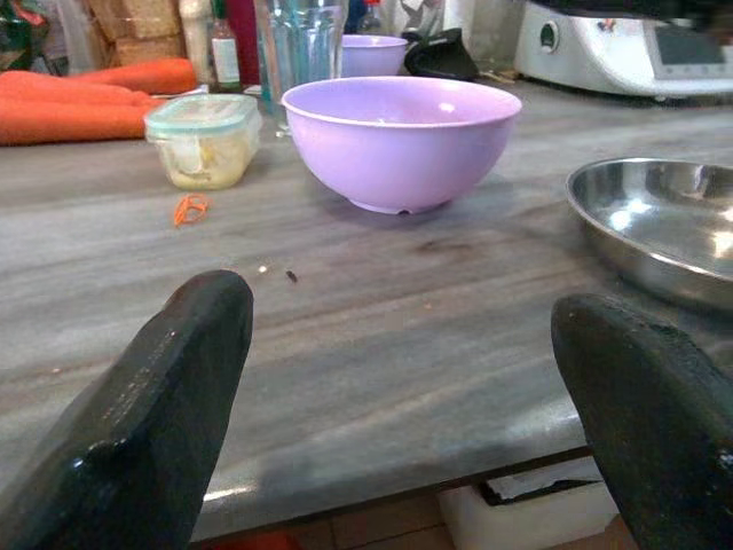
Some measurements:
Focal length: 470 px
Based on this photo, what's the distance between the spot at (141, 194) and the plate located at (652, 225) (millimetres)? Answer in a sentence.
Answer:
The distance from the spot at (141, 194) to the plate located at (652, 225) is 317 millimetres.
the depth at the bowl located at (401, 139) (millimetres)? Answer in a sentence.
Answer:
Relative to the camera, the bowl located at (401, 139) sits at a depth of 221 millimetres.
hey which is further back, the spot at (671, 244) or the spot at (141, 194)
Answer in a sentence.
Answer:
Between the spot at (671, 244) and the spot at (141, 194), the greater distance from the camera belongs to the spot at (141, 194).
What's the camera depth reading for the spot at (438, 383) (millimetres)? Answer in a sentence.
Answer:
The spot at (438, 383) appears at a camera distance of 166 millimetres.
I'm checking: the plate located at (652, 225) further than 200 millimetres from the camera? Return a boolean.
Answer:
True
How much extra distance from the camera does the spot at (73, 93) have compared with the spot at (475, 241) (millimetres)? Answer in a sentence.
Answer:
The depth of the spot at (73, 93) minus the depth of the spot at (475, 241) comes out to 169 millimetres.
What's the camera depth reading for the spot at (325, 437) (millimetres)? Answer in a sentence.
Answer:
As far as I can tell, the spot at (325, 437) is 147 millimetres from the camera.
